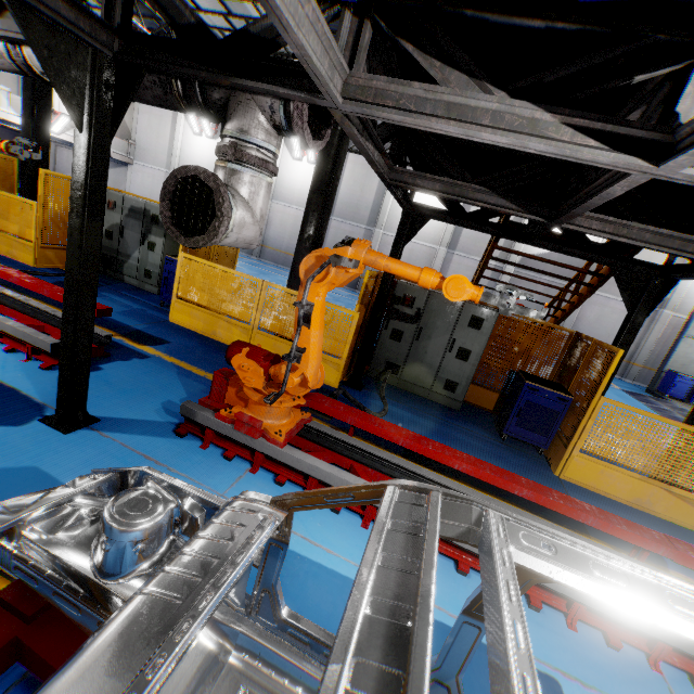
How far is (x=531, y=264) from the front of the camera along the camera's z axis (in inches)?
772

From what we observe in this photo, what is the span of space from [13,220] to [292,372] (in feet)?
30.7

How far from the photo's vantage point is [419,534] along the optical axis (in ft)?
3.34

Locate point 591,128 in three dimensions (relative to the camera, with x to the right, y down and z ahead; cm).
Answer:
(140, -125, 199)

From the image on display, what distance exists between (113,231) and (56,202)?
47.9 inches

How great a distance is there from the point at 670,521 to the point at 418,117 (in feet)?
22.6

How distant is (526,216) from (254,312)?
193 inches

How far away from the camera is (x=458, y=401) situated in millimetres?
7277

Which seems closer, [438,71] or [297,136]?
[438,71]

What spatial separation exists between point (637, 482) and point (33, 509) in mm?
7185

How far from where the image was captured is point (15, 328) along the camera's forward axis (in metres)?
4.48

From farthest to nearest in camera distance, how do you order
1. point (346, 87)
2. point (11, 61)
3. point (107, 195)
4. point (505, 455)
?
point (107, 195) > point (505, 455) > point (11, 61) > point (346, 87)

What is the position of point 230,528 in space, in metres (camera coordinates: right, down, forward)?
(-0.49, 0.76, 1.45)

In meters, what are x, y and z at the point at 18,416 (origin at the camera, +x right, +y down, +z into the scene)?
(-3.33, 0.71, 3.53)

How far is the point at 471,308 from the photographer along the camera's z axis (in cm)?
685

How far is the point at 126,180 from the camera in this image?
87.1 ft

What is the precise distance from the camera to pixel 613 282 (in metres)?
18.6

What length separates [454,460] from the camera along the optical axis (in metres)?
4.00

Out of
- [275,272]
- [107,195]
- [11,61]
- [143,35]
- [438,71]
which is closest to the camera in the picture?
[438,71]

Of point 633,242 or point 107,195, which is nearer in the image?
point 633,242

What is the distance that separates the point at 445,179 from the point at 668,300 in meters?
20.7

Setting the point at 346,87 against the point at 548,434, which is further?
the point at 548,434

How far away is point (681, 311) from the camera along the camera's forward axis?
1800 centimetres
